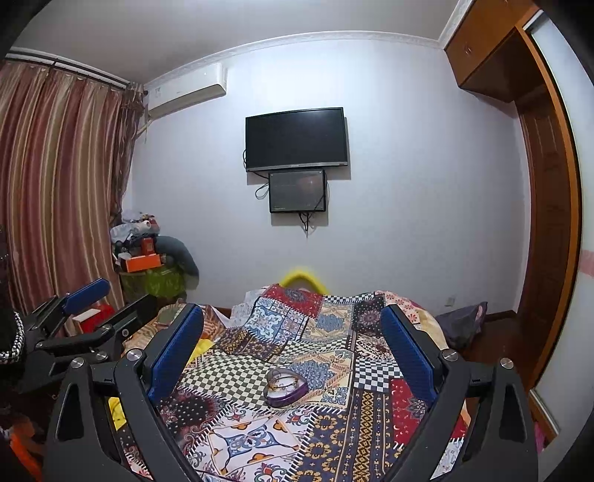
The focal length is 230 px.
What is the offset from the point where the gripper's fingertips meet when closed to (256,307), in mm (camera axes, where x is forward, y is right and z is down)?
(717, -126, 203)

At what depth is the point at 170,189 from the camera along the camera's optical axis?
1.823 m

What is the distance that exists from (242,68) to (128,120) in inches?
49.37

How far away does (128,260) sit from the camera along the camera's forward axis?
1366 mm

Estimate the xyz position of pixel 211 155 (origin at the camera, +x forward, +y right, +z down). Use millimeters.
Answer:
(1696, -636, -731)

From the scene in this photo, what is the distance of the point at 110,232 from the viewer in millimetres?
1557

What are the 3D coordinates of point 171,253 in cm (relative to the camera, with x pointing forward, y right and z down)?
(163.3, -92.3, 6.2)

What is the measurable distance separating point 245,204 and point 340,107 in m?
1.013

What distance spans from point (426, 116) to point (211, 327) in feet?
6.639

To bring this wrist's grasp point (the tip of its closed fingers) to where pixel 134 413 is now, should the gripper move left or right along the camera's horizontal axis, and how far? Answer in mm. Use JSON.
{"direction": "left", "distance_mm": 49}

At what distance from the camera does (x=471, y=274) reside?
4.612 ft

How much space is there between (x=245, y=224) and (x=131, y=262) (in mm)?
929

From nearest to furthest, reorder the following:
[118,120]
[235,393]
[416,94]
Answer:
[235,393] < [416,94] < [118,120]

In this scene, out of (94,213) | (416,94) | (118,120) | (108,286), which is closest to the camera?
(108,286)

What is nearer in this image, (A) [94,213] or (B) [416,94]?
(B) [416,94]

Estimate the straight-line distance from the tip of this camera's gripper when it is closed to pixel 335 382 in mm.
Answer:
419

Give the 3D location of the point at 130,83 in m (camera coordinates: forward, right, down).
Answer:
(1.472, -1.633, -1.661)

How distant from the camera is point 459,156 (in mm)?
1292

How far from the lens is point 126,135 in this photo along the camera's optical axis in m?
1.658

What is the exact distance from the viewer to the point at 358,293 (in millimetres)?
1631

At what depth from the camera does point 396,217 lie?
148.4 cm

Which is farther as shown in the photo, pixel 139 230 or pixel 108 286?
pixel 139 230

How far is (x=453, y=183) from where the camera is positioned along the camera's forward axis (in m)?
1.341

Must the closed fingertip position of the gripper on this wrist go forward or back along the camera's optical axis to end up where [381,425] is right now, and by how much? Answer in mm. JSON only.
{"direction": "forward", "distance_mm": 165}

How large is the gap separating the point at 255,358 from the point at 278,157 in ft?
4.305

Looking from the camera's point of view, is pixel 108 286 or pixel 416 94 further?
pixel 416 94

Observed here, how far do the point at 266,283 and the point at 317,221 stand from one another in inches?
24.49
